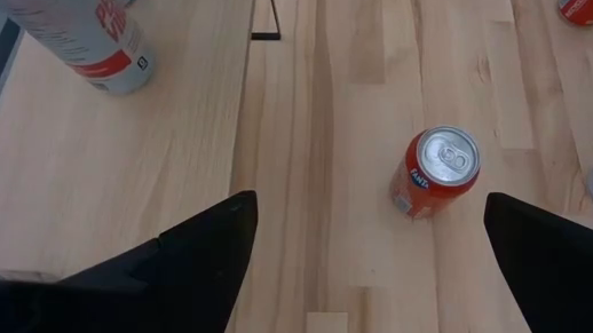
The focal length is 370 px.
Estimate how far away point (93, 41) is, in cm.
25.5
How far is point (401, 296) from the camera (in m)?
0.386
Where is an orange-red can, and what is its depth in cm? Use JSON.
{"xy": [437, 171], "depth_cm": 31.1}
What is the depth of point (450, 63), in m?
0.490
